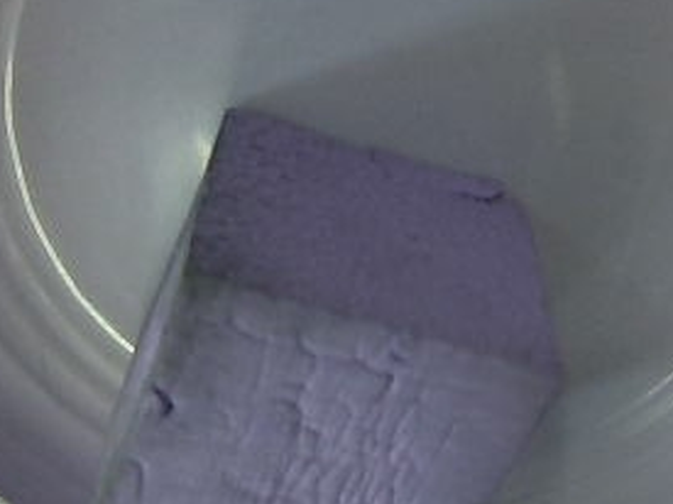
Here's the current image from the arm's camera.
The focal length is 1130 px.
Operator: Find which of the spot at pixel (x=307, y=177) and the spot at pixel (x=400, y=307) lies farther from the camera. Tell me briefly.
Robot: the spot at pixel (x=307, y=177)
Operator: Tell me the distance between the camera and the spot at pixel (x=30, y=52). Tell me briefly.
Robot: Close to 20.0cm.
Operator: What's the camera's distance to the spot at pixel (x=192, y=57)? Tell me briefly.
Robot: I'd estimate 20.1cm.
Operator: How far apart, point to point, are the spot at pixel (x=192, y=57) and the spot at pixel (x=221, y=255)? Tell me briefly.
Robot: Approximately 5.6cm.
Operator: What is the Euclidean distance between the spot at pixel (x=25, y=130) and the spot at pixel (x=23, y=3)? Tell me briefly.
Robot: Close to 2.4cm.
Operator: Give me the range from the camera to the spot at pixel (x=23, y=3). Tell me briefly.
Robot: Roughly 19.5cm from the viewpoint.
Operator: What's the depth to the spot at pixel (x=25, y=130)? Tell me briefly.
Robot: It's 20.7cm away.
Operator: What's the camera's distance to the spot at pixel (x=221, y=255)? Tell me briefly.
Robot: It's roughly 15.9cm from the lens.
